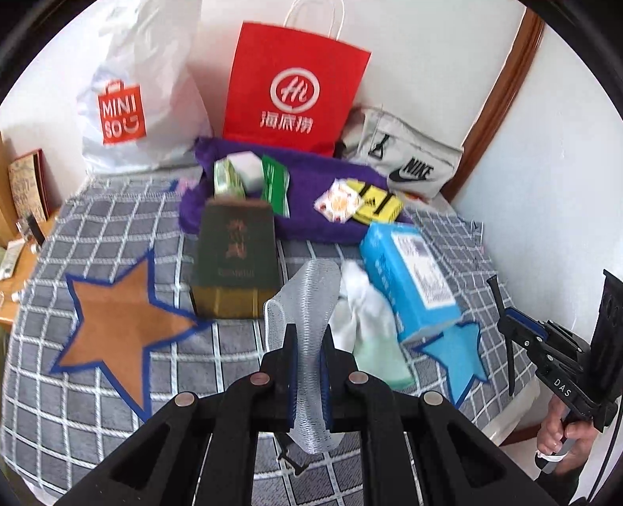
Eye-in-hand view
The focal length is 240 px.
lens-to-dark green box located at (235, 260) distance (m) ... 0.207
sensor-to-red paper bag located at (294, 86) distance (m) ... 0.349
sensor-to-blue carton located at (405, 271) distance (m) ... 0.274
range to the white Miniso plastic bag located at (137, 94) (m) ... 0.212
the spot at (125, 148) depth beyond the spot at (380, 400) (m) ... 0.210
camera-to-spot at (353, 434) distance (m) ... 0.186
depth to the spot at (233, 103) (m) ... 0.352
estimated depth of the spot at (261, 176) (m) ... 0.358
